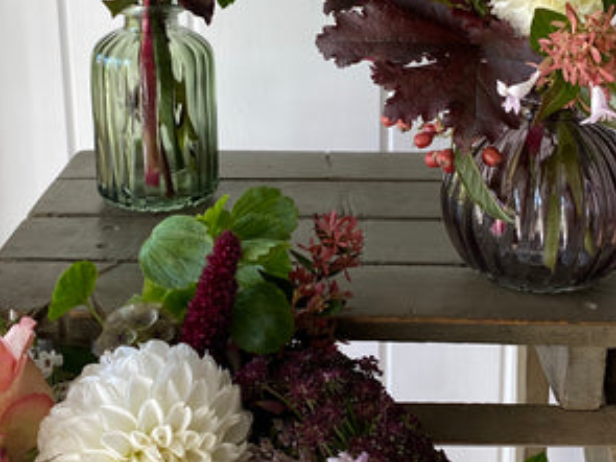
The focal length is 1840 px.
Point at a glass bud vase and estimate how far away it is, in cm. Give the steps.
Position in the image: (155, 111)
Opposite edges: (149, 1), (159, 212)
Apparent size = sqrt((159 - 149)^2 + (212 - 1)^2) = 211 px
Physical size: about 12.4 cm
Depth = focal length * physical size / apparent size = 1840 * 12.4 / 211 = 108.1 cm
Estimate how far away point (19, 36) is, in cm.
133.8
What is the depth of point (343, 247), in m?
0.950
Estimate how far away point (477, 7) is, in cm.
88.9
